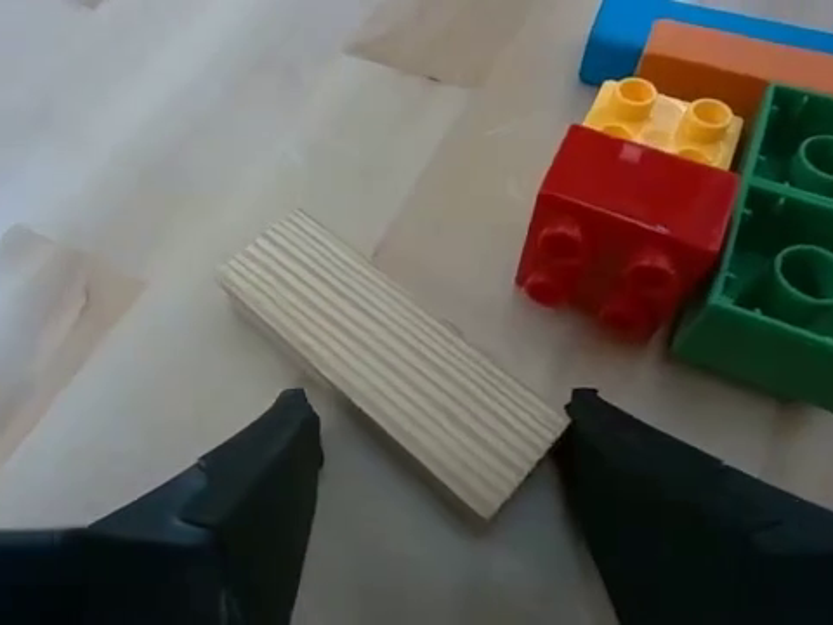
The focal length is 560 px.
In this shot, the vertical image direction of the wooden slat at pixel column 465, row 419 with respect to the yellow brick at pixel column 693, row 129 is down.
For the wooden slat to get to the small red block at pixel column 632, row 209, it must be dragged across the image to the right.
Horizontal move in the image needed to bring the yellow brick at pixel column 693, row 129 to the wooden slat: left.
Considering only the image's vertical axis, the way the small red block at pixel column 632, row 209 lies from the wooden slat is up.
